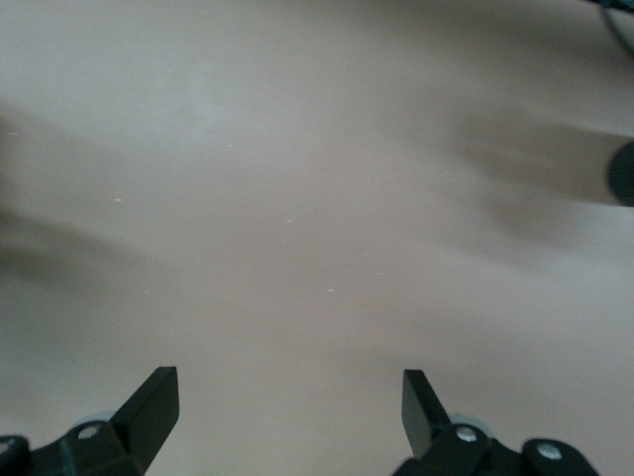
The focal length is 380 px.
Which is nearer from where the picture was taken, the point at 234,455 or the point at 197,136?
the point at 197,136

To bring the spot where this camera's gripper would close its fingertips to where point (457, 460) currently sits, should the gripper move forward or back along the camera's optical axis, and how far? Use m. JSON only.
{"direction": "back", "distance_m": 0.069}

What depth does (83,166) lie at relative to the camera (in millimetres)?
579

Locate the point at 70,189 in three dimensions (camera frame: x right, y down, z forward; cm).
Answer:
(-38.2, -7.6, 58.4)

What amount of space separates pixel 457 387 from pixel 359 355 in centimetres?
15.7

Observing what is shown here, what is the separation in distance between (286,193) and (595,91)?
45.3 cm

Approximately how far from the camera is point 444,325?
0.57 meters

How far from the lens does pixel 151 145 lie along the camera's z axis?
569 mm

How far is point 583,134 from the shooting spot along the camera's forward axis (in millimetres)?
532

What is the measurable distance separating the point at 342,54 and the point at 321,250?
28.1 cm

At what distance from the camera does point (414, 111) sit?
54.2 centimetres

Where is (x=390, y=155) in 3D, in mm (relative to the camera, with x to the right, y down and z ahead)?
(102, -121, 551)

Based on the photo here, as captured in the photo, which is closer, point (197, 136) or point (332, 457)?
point (197, 136)

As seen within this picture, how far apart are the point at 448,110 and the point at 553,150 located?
158mm

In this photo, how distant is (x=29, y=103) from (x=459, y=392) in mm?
785

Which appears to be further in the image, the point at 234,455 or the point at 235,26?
the point at 234,455

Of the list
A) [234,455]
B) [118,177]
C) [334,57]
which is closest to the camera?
[334,57]

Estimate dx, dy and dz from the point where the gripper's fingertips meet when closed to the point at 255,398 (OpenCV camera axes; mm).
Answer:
(-91, 191, 440)

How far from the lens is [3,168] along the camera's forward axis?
1.923ft

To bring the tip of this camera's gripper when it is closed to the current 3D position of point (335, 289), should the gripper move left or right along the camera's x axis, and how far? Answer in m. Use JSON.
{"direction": "right", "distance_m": 0.035}

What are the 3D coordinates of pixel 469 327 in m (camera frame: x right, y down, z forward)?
(0.224, 0.132, 0.571)

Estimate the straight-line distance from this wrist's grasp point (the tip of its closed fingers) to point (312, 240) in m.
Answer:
0.41

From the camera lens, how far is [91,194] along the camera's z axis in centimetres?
58.3

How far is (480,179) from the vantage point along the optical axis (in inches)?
21.54

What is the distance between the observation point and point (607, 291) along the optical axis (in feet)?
1.82

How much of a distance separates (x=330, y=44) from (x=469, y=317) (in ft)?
1.46

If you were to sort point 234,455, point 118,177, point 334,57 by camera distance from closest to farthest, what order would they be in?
1. point 334,57
2. point 118,177
3. point 234,455
